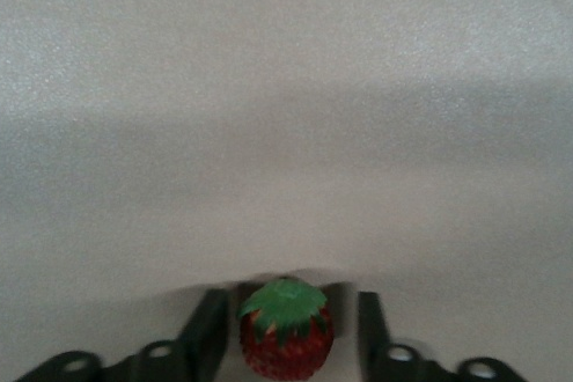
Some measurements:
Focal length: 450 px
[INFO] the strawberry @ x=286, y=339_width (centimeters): 3.0
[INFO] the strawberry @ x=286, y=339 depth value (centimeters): 13.8
